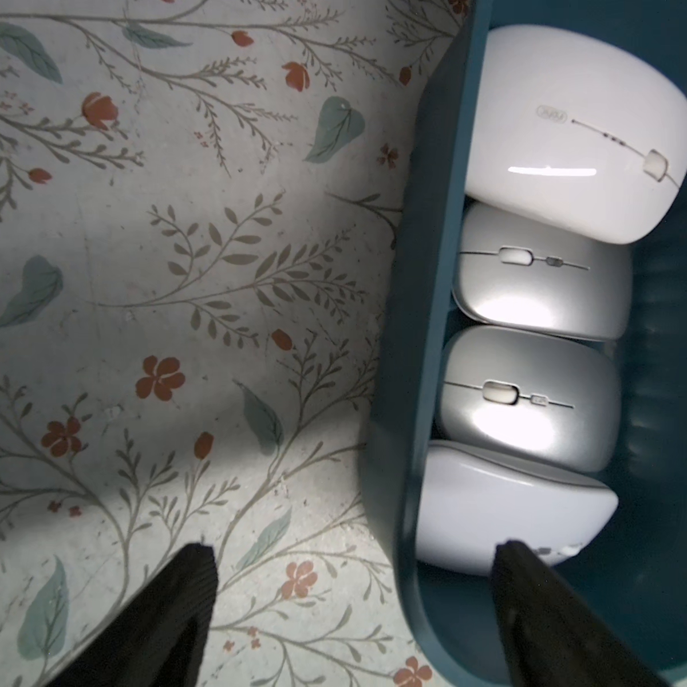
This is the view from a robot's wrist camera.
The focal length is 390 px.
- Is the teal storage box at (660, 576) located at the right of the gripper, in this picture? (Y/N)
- Y
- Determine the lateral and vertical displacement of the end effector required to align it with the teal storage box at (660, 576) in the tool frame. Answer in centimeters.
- right 13.7cm; down 7.4cm
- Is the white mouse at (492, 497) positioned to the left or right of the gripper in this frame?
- right
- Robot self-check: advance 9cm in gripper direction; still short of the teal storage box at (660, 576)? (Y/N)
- N
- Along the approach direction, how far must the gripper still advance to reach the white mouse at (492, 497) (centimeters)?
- 4.4cm
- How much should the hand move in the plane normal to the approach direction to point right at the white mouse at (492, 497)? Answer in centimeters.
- right 5.5cm; down 2.8cm
